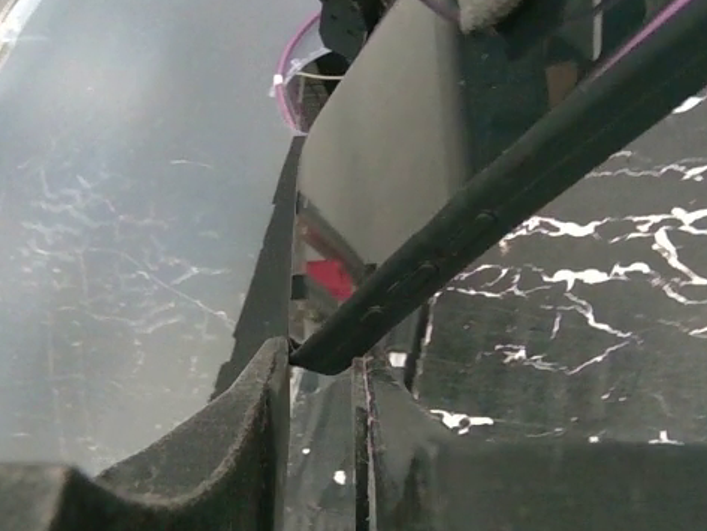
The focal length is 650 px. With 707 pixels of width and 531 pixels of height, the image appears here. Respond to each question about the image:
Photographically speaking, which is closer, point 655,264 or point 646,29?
point 646,29

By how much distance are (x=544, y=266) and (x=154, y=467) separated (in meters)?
0.340

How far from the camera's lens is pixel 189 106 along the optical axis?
1.828 feet

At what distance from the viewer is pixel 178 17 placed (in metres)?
0.634

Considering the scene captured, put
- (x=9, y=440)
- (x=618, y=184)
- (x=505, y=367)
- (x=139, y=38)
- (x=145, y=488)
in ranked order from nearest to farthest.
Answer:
(x=145, y=488) < (x=505, y=367) < (x=618, y=184) < (x=9, y=440) < (x=139, y=38)

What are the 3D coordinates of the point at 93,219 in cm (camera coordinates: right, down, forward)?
(-20.8, -3.7, 51.8)

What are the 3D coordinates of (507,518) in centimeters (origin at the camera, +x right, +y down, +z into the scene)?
(0.8, 1.2, 3.2)

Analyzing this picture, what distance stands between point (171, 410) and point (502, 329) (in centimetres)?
21.1

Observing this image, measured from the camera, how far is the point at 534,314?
14.66 inches

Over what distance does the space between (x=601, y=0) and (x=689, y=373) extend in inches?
11.89

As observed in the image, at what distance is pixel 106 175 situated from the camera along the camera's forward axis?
54.1cm

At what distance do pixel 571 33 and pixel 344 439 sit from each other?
312 mm

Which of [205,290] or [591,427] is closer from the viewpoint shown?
[591,427]

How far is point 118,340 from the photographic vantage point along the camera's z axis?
44.6cm

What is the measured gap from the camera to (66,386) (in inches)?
17.28

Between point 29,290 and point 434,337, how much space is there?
320 mm

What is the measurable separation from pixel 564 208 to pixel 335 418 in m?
0.191

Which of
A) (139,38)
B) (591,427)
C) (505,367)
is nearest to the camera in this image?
(591,427)

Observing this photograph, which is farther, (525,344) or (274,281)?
(274,281)

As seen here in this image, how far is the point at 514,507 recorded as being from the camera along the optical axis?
1.26 inches

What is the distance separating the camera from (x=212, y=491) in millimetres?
62

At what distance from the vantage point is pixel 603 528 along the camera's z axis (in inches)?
1.23

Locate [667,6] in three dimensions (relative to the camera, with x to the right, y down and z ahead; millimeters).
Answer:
(35, -29, 72)
